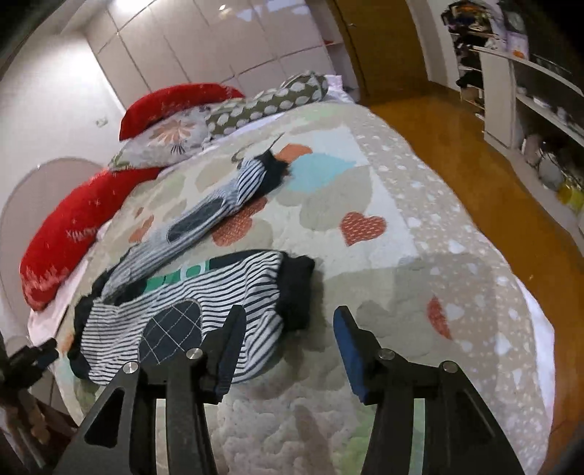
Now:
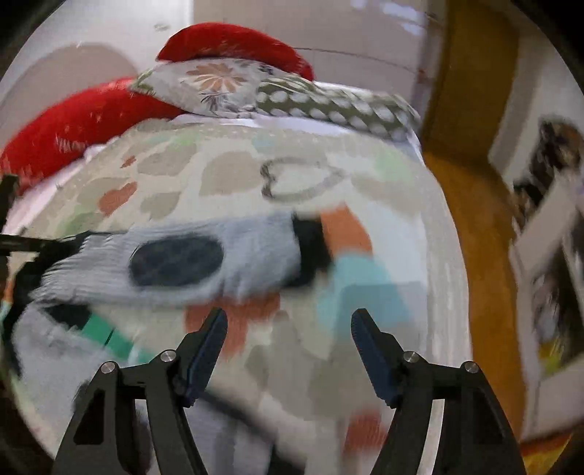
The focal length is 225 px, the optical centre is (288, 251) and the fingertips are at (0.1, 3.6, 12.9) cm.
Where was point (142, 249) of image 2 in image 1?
[174, 227]
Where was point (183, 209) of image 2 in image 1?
[192, 202]
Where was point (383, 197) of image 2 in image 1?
[314, 128]
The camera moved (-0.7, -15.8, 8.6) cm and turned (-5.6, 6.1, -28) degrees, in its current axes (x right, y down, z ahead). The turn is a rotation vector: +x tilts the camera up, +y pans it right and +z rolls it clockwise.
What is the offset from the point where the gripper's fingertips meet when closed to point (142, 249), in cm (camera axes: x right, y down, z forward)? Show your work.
In image 1: (174, 227)
Lens distortion: too large to triangulate
Depth by eye ≈ 21.5 cm
Right of the camera ≈ -16.4 cm
Down from the camera ≈ -0.3 cm
From the fingertips = (right, down, depth) − fingertips = (-16.4, -0.3, 21.5) − (0.1, 3.6, 12.9) = (-16.5, -3.9, 8.6) cm
Between the fingers? no
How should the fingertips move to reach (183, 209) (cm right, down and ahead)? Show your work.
In image 1: (192, 202)
Lens distortion: too large to triangulate
Depth by eye ≈ 27.6 cm
Right of the camera ≈ -14.1 cm
Down from the camera ≈ -5.7 cm
From the fingertips = (right, down, depth) − fingertips = (-14.1, -5.7, 27.6) − (0.1, 3.6, 12.9) = (-14.2, -9.3, 14.7) cm
Between the fingers? no
